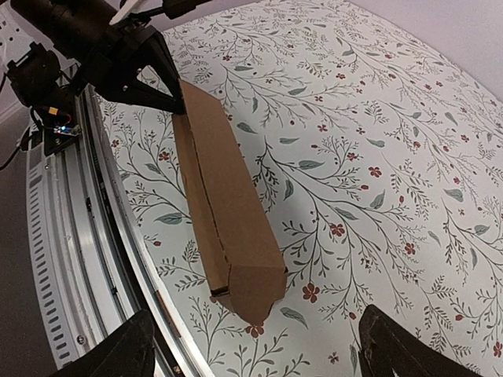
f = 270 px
the sheet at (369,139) alignment move from the gripper axis:
16.0 cm right and 0.4 cm up
Euclidean distance to the cardboard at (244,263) from fingertips:
5.5 cm
the sheet distance along gripper axis:
27.1 cm
